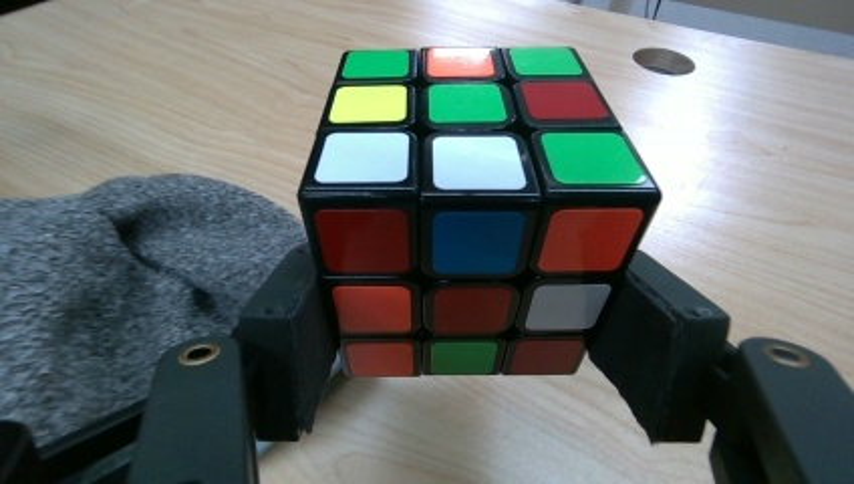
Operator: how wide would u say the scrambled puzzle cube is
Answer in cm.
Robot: 5.5 cm
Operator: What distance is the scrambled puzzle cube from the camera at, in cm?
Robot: 6.7 cm
